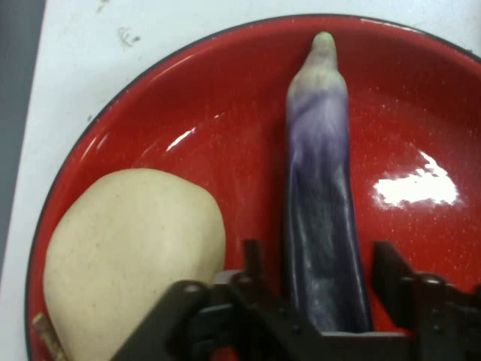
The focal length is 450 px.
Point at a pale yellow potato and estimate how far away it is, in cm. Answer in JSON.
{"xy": [143, 231], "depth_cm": 19.1}
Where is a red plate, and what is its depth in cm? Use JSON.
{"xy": [199, 118], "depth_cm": 25.0}
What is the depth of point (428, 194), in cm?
22.5
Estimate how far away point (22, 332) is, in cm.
23.2
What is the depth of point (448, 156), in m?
0.229
